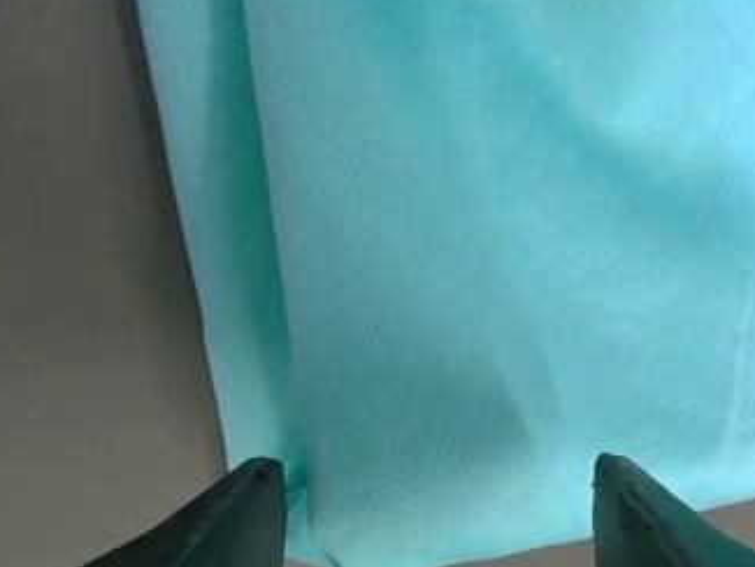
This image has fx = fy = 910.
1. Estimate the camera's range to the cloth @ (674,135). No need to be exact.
About 17 centimetres
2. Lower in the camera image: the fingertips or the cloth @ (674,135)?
The fingertips
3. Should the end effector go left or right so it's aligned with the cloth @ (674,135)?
Right
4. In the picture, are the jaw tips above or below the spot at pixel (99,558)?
Above
